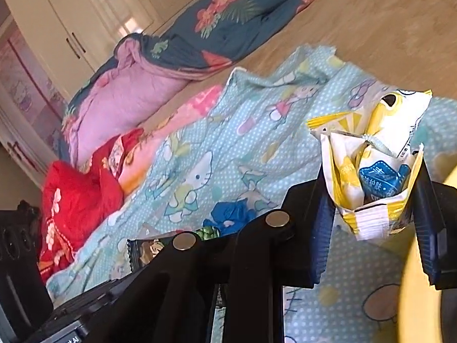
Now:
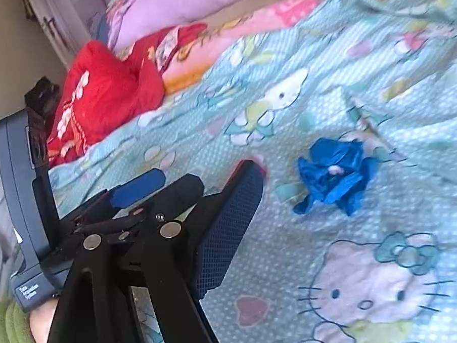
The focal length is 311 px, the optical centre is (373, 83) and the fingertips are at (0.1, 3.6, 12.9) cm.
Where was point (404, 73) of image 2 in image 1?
[276, 137]
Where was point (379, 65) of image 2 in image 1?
[260, 135]
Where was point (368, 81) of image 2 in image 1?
[254, 150]
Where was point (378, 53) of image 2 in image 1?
[258, 126]
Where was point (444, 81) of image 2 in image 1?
[297, 137]
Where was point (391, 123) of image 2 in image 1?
[264, 180]
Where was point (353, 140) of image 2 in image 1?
[243, 199]
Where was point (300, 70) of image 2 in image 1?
[206, 153]
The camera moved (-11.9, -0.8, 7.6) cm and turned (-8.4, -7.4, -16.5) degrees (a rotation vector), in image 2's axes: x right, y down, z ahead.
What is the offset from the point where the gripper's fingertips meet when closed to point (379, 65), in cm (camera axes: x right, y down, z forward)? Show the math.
Match in image 1: (260, 135)
Lens distortion: too large to triangulate
Depth by eye ≈ 36.7 cm
Right of the camera = (x − centre x) × depth ÷ focal length = (379 − 373) × 36.7 ÷ 311 = 0.7 cm
Down from the camera = (y − centre y) × depth ÷ focal length = (65 − 83) × 36.7 ÷ 311 = -2.1 cm
From the fingertips = (right, down, depth) − fingertips = (0.7, -2.1, 36.7) − (0.1, 3.6, 12.9) = (0.6, -5.7, 23.8) cm
If I closed now, would that point be between the fingertips? no
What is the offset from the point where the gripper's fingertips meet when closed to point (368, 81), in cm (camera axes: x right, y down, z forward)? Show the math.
Match in image 1: (254, 150)
Lens distortion: too large to triangulate
Depth by eye ≈ 35.5 cm
Right of the camera = (x − centre x) × depth ÷ focal length = (368 − 373) × 35.5 ÷ 311 = -0.6 cm
Down from the camera = (y − centre y) × depth ÷ focal length = (81 − 83) × 35.5 ÷ 311 = -0.2 cm
From the fingertips = (right, down, depth) − fingertips = (-0.6, -0.2, 35.5) − (0.1, 3.6, 12.9) = (-0.7, -3.8, 22.6) cm
If I closed now, would that point be between the fingertips? no
